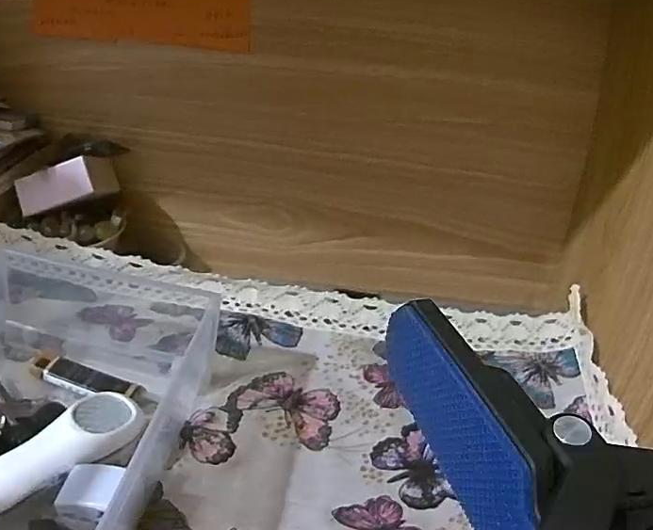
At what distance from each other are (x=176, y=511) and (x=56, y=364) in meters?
0.137

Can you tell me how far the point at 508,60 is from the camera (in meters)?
0.454

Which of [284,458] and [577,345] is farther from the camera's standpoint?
[577,345]

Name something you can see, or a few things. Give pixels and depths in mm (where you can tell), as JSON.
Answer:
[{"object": "white cube charger", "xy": [90, 490], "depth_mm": 261}, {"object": "clear plastic box", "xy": [185, 349]}]

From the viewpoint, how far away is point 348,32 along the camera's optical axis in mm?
449

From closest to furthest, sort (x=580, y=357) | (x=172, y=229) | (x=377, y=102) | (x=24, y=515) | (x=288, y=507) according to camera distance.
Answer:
(x=24, y=515), (x=288, y=507), (x=580, y=357), (x=377, y=102), (x=172, y=229)

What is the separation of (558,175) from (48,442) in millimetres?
449

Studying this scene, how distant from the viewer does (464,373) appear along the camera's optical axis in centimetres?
9.8

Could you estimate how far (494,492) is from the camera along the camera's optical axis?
83 mm

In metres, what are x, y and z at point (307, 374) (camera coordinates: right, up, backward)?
(-0.011, -0.080, -0.424)

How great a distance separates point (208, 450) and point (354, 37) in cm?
33.0

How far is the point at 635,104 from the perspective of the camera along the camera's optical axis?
1.287 ft

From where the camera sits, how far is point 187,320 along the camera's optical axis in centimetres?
44.1

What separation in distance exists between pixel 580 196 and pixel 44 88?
0.506 m

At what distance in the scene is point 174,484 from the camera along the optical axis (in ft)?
1.035

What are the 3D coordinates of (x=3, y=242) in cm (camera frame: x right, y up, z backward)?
(-26.5, 1.2, -43.0)

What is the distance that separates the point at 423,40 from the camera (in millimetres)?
450

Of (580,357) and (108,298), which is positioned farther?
(580,357)
